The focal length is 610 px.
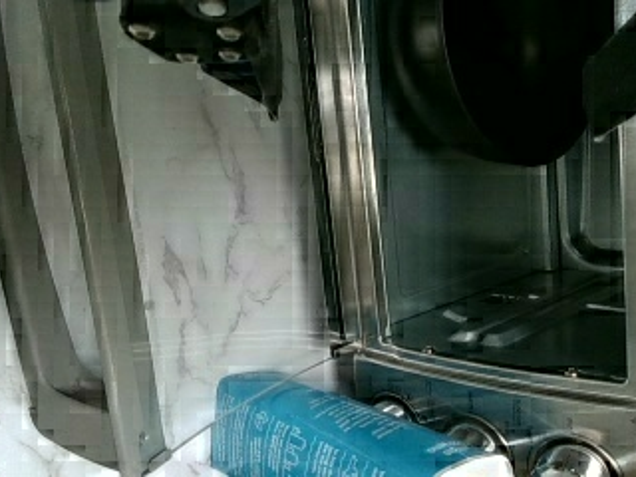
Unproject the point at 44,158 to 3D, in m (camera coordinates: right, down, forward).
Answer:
(-0.126, -0.037, 0.281)

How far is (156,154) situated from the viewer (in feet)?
1.08

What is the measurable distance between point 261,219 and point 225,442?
0.13 meters

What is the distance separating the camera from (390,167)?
1.305 feet

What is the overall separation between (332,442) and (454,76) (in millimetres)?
198

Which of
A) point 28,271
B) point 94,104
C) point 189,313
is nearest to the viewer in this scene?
point 94,104

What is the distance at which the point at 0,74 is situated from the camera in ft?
0.88

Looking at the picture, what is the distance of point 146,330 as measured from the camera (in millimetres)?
248

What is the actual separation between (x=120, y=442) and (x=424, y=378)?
0.566ft

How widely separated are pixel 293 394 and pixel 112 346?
0.13 metres

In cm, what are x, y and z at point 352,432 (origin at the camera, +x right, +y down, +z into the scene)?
(1.6, 8.9, 28.5)

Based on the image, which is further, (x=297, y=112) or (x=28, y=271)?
(x=297, y=112)

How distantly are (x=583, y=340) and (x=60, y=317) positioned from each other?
26.9cm

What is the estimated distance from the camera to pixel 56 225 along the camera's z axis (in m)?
0.28

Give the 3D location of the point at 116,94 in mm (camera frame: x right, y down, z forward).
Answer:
(-104, -74, 314)

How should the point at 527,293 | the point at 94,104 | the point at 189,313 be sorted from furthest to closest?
the point at 527,293 > the point at 189,313 > the point at 94,104

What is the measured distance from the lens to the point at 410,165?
0.41 metres

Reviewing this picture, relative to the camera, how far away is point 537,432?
30.8cm

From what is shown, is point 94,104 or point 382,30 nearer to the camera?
point 94,104

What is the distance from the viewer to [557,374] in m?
0.30

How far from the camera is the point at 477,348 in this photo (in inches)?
13.62

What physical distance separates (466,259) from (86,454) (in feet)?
0.96

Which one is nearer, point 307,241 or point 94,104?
point 94,104
